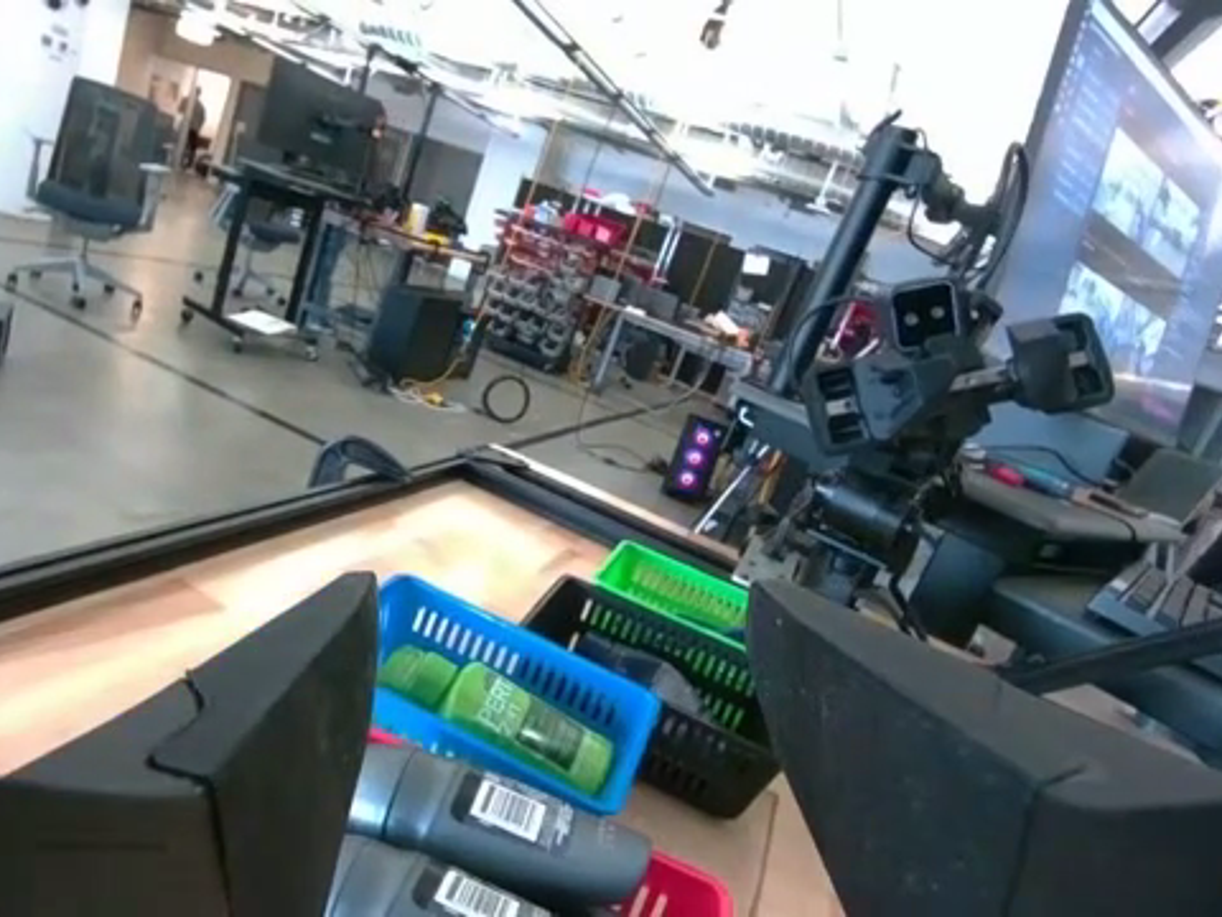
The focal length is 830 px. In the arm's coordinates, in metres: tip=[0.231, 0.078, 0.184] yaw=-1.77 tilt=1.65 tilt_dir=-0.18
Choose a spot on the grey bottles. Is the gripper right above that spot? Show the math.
Grey bottles: at (484, 829)
Going straight down, the gripper lands: below the picture
Offset right in the picture ≈ 0.031 m
Offset up in the picture ≈ 0.123 m
Picture right, in the arm's axes = (cos(yaw), sin(yaw)) = (cos(-1.77), sin(-1.77)) = (-0.198, -0.980)
Picture up, in the arm's axes = (-sin(yaw), cos(yaw)) = (0.980, -0.198)
Move = offset right * picture right + offset up * picture up = 0.031 * (-0.198, -0.980) + 0.123 * (0.980, -0.198) = (0.114, -0.055) m
Goal = tip + move = (0.231, 0.078) + (0.114, -0.055) = (0.345, 0.023) m
Length of the move = sqrt(0.114^2 + (-0.055)^2) = 0.127 m
Lined up (within 0.02 m)? 0.127 >= 0.02, so no
